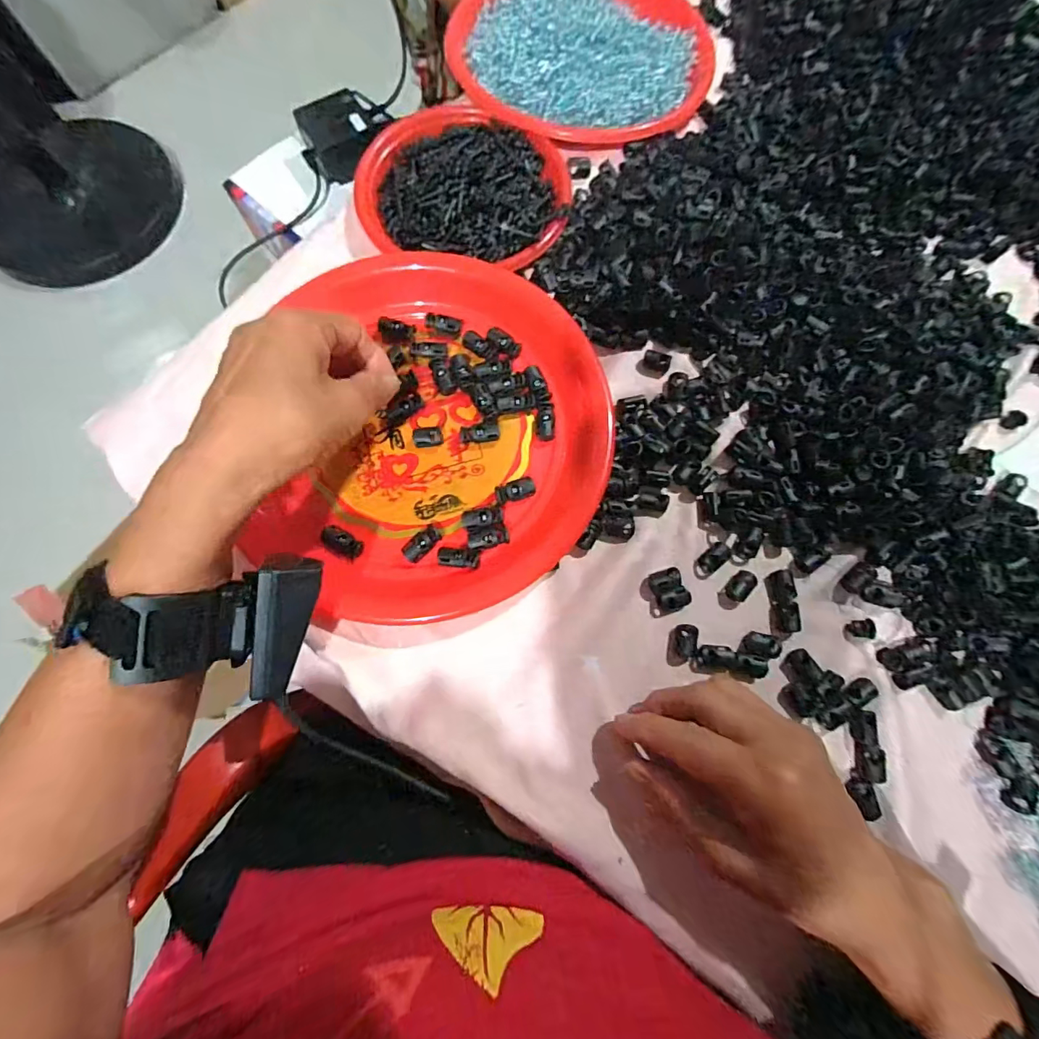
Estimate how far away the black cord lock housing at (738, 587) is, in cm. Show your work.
Edges: (751, 572), (729, 601)
Physical size ≈ 2.3 cm
Size in the image = √((751 - 729)² + (601 - 572)²) = 36 px
Focal length ≈ 480 px
Depth = focal length · physical size / size in the image = 480 · 2.3 / 36 = 30.7 cm
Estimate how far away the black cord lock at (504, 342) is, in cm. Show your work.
Edges: (493, 327), (515, 359)
Physical size ≈ 2.8 cm
Size in the image = √((515 - 493)² + (359 - 327)²) = 39 px
Depth = focal length · physical size / size in the image = 480 · 2.8 / 39 = 34.5 cm
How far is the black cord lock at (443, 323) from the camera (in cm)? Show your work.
Edges: (424, 320), (462, 328)
Physical size ≈ 2.8 cm
Size in the image = √((462 - 424)² + (328 - 320)²) = 39 px
Depth = focal length · physical size / size in the image = 480 · 2.8 / 39 = 34.5 cm
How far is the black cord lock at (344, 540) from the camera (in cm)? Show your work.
Edges: (321, 532), (362, 553)
Physical size ≈ 3.0 cm
Size in the image = √((362 - 321)² + (553 - 532)²) = 46 px
Depth = focal length · physical size / size in the image = 480 · 3.0 / 46 = 31.3 cm
